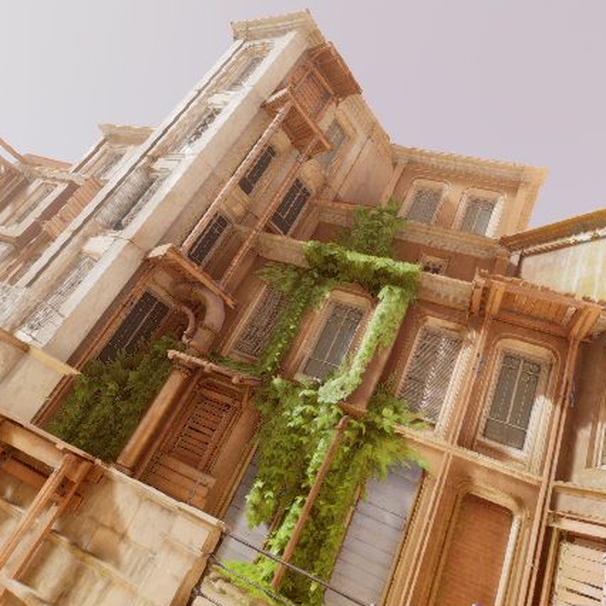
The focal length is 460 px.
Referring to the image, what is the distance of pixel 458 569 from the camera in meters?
9.95

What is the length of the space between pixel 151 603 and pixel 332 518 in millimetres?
5638

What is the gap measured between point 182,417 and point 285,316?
4.08 m

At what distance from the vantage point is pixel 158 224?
47.2ft

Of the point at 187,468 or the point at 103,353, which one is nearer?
the point at 187,468

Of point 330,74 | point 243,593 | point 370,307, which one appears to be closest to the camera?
point 243,593

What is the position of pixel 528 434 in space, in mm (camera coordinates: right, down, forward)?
(5645, 3279, 11053)

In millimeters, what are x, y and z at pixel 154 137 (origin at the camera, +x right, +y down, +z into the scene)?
(-5499, -6191, 17333)

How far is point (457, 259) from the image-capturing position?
54.9 feet

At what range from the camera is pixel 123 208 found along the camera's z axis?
15.8 meters

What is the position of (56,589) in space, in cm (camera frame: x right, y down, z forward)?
(-323, 377, 620)

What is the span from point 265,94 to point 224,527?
15653mm

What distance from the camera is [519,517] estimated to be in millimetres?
10011

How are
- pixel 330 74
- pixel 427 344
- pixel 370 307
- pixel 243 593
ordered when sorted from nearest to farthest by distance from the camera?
pixel 243 593
pixel 427 344
pixel 370 307
pixel 330 74

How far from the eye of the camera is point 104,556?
20.7 feet

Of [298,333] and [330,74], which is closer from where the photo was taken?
[298,333]

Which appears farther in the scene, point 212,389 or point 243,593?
point 212,389

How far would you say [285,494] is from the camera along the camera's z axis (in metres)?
11.0

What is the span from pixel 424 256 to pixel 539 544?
34.8 feet

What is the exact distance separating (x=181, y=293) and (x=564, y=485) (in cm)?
1142

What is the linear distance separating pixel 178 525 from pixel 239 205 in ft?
40.8

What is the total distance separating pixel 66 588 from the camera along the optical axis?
617 centimetres

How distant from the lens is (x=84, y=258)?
14.2 meters
